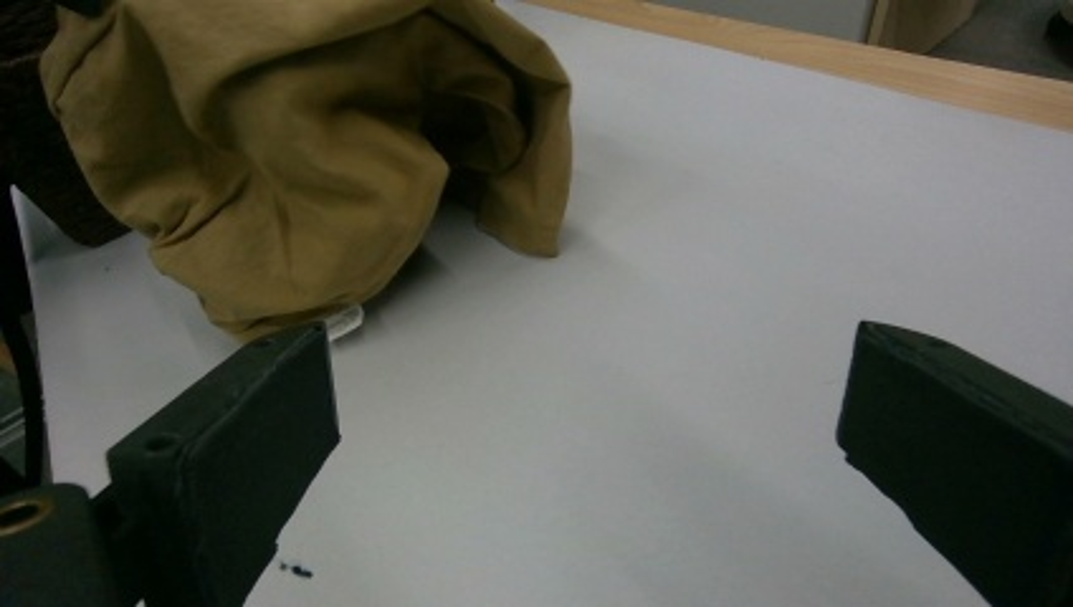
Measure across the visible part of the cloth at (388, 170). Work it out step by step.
Physical size ≈ 22.0 cm
Edge pixels: (82, 170), (570, 170)
Size in the image = 570 - 82 = 488 px
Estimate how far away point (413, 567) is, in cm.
19.4
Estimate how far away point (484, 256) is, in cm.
30.6
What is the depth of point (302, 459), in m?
0.082
